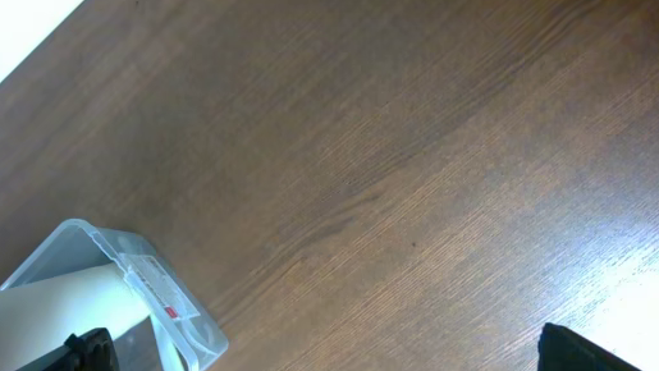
Report the depth value at point (330,288). Give it in cm. Reply in plain English.
In camera coordinates, point (330,288) has a depth of 41.1 cm.
Distance of point (479,100) from the lens (cm)? Reply in plain English.
The distance from the camera to point (479,100) is 41.3 cm.
From this vantage point, how far off is point (71,278) (cm)? Reply in plain English.
Point (71,278) appears at a camera distance of 36.5 cm.
Quick sanity check: point (182,365) more than 22 cm out from the camera? (Y/N)
Y
please estimate depth for point (653,152)
Give it in cm. Reply in plain English.
The depth of point (653,152) is 38.2 cm.
Camera distance of point (270,133) (cm)? Reply in plain English.
Point (270,133) has a depth from the camera of 44.4 cm.
Where along the depth axis is point (184,302), counting from the camera (cm)? Reply in plain English.
Point (184,302) has a depth from the camera of 39.7 cm.
Point (270,133) from point (330,288), distance (cm)? Reply in plain English.
From point (270,133) to point (330,288) it is 17.3 cm.
